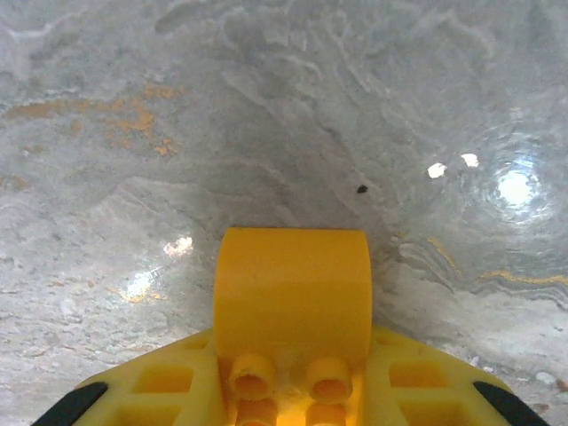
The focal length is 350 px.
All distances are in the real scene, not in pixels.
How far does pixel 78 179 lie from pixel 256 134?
0.043 metres

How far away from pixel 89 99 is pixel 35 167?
0.023 metres

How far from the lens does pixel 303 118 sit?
0.219 ft

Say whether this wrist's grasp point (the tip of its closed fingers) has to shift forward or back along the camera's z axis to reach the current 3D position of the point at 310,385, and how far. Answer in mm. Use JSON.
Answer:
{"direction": "back", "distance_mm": 24}

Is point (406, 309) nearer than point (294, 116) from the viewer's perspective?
No

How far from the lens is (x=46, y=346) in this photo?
0.108 meters

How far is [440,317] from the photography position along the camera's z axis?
0.088 meters

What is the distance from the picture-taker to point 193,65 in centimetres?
6.4

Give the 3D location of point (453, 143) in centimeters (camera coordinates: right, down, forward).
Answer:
(3.2, -1.4, 6.7)

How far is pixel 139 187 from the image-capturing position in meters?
0.077

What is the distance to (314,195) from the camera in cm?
7.5

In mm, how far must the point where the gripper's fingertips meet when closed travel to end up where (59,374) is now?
81

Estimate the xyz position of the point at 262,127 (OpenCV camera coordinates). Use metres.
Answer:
(-0.005, -0.017, 0.068)

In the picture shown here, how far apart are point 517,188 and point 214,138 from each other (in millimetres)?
63

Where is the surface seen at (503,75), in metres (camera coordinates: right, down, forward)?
(0.038, -0.024, 0.060)

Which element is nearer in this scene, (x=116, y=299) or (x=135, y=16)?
(x=135, y=16)

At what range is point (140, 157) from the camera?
7.4 centimetres

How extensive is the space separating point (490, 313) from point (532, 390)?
3.5 centimetres

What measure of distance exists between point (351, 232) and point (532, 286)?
0.046 meters

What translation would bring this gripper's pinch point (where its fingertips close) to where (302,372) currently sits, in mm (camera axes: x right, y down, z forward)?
(2, -3, -22)

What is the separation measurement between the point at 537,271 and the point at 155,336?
0.101 m

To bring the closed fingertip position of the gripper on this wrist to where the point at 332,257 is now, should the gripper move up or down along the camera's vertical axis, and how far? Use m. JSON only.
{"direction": "up", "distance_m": 0.026}

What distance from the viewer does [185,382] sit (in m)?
0.073

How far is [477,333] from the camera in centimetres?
9.0
